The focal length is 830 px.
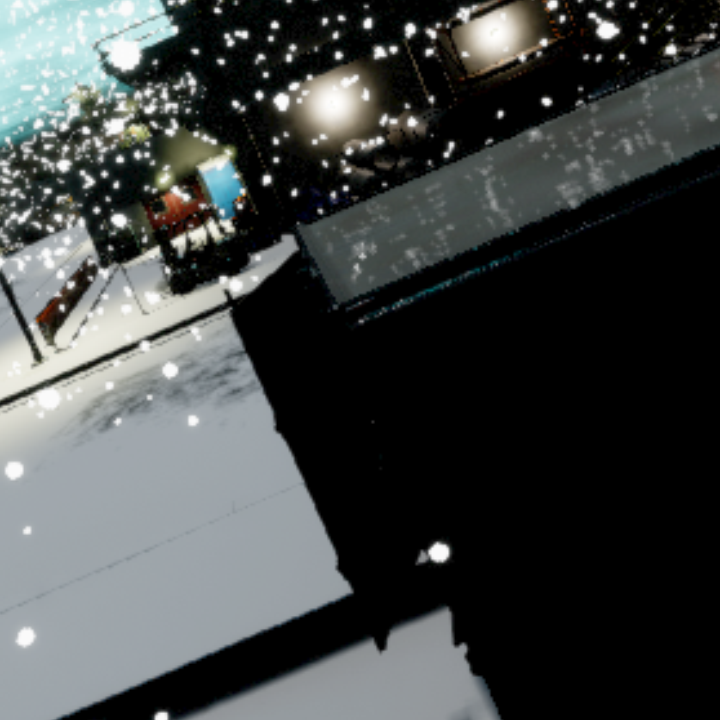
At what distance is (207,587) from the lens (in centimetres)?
938

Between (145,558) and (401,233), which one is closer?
(401,233)

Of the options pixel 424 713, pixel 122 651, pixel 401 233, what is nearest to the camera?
pixel 401 233

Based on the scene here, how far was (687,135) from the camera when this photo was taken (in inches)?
174

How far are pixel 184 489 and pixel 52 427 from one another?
6959mm

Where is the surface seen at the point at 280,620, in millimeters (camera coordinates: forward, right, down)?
(8402, -830, 2363)

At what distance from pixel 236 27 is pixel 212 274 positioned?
37.0ft

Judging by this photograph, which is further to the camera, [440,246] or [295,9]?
[295,9]

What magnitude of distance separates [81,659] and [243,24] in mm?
26335

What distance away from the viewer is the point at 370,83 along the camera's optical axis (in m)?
31.7

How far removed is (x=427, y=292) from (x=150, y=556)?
7628mm

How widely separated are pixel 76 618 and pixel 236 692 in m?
2.42

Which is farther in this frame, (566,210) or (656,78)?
(656,78)

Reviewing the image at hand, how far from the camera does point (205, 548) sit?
33.3 ft

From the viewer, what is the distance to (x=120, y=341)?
22180mm

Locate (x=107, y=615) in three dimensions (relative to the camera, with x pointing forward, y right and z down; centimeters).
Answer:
(960, -288, 277)

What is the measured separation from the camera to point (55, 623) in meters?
9.84

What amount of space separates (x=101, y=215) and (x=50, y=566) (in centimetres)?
2977

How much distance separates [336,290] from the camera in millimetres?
4220

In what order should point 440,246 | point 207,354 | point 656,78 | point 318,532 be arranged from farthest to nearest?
point 207,354 → point 318,532 → point 656,78 → point 440,246

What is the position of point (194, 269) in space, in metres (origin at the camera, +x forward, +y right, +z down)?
(25.31, -5.21, -2.86)

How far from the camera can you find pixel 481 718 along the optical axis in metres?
7.27

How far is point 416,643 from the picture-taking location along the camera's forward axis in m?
8.26
